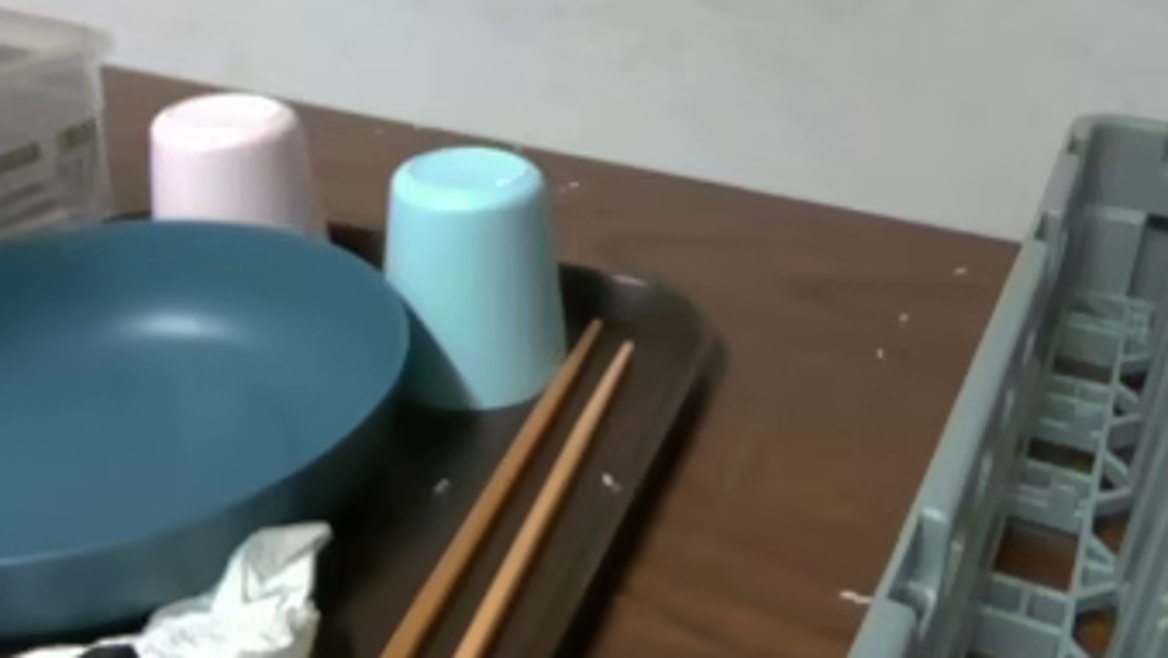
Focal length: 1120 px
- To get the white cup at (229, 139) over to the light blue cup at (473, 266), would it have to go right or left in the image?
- right
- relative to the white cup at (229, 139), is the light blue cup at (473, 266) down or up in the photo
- down
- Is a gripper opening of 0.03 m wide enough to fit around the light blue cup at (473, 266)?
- no
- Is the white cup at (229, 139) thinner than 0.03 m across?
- no
